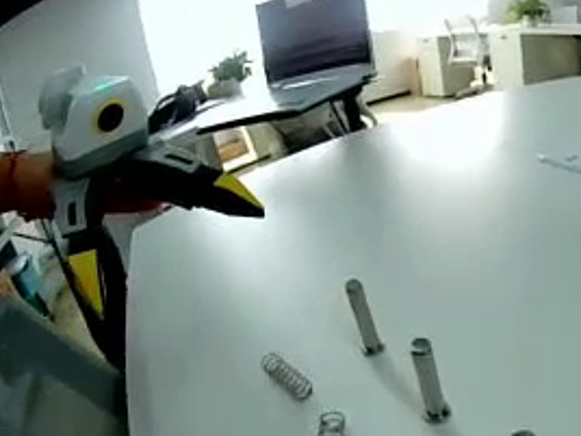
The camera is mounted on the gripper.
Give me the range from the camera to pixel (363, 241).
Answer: 48.7 cm
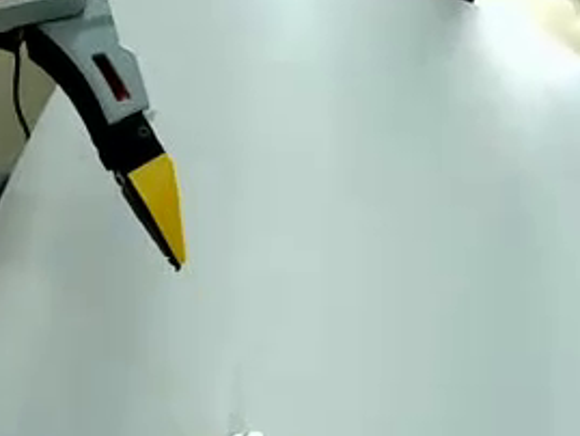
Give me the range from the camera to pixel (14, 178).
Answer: 30.7 cm
